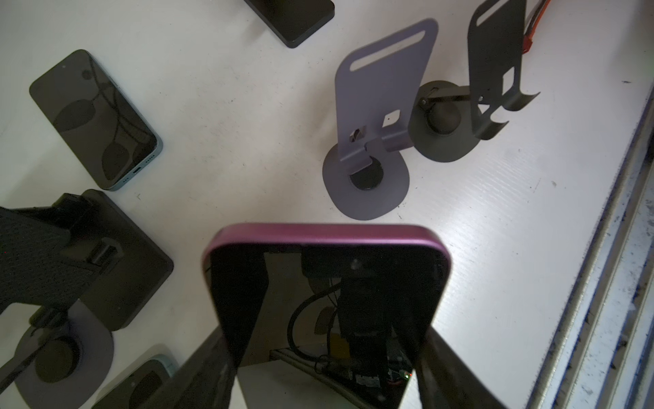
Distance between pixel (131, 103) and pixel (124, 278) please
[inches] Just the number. 6.8
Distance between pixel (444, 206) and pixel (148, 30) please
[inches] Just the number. 14.7
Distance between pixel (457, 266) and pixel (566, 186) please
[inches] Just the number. 5.3
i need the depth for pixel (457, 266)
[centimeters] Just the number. 21.1
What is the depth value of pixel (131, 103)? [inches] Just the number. 9.7
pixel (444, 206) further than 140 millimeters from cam Yes.
